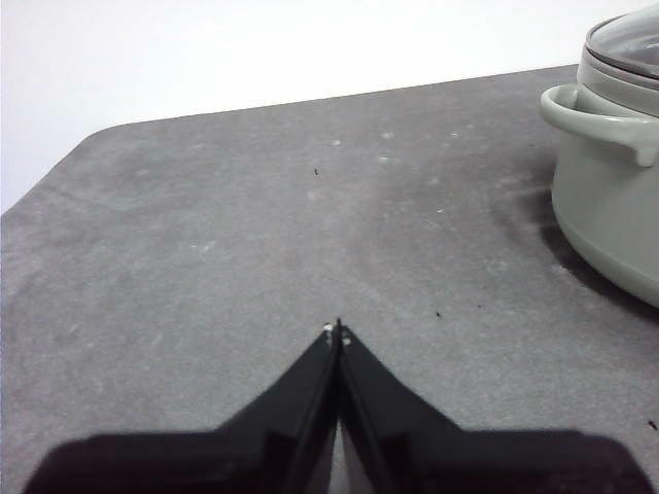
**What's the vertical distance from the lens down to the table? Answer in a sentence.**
The lens's height over the table is 22.1 centimetres.

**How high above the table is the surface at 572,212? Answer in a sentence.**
Relative to the table, the height of the surface at 572,212 is 4.8 centimetres.

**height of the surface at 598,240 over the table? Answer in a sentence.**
The surface at 598,240 is 4.4 centimetres above the table.

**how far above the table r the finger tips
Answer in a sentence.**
The fingertips are 12.4 centimetres off the table.

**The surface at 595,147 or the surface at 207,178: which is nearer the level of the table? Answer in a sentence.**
The one that's lower is the surface at 207,178.

